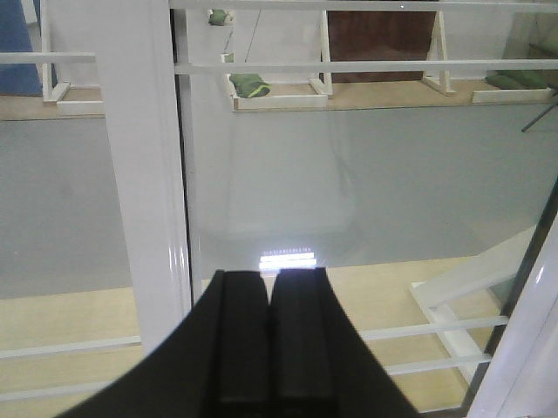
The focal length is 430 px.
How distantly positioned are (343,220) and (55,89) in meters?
0.397

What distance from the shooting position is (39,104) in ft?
1.535

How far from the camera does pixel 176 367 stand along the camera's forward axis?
7.5 centimetres

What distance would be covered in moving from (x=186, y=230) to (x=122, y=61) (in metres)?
0.225

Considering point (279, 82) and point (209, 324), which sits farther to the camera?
point (279, 82)

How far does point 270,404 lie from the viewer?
0.072 m

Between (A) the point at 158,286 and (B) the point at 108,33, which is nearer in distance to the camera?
(B) the point at 108,33

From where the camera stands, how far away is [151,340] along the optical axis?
661mm

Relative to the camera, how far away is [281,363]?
79 mm

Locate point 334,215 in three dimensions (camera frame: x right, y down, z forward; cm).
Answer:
(8.5, 3.8, 60.8)

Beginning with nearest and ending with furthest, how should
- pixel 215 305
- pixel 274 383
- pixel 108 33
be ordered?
pixel 274 383
pixel 215 305
pixel 108 33

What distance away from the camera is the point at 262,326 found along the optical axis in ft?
0.298

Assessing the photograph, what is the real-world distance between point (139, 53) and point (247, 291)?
38.6 centimetres

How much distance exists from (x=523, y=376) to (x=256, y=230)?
665 mm

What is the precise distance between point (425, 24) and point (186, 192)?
336 millimetres

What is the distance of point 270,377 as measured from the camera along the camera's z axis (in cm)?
7.6

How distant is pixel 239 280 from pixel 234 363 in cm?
2.9

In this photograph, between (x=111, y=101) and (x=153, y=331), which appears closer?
(x=111, y=101)

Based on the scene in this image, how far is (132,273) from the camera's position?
58.6 cm

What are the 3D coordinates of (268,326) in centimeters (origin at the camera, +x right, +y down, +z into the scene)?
(-0.1, 2.9, 9.0)

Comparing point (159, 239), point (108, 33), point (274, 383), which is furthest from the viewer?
point (159, 239)

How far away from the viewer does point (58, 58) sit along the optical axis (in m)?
0.442

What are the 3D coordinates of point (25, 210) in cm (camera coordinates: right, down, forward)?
(-30.5, 2.7, 53.3)
